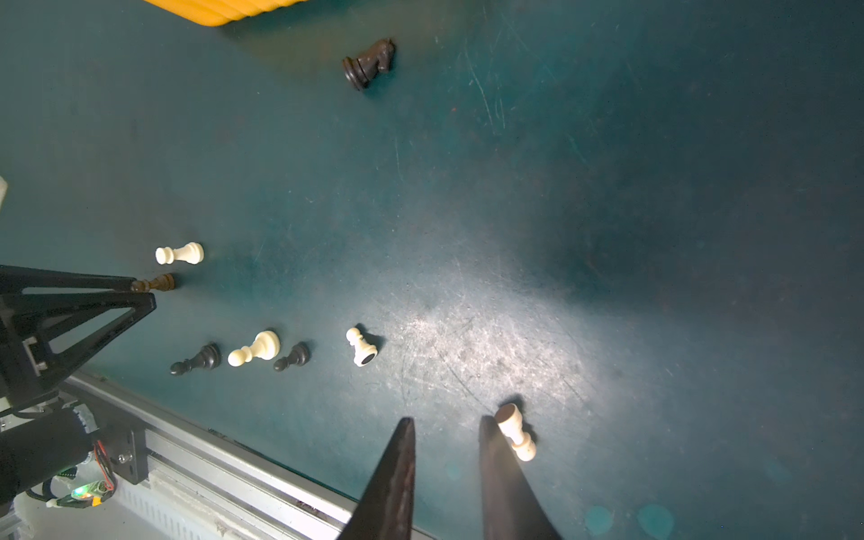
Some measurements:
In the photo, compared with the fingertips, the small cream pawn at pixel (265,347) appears higher.
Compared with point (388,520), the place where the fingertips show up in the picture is higher.
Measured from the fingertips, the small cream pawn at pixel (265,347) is 20cm away.
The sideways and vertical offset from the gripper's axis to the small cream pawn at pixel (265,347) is 14cm to the left and 7cm down.
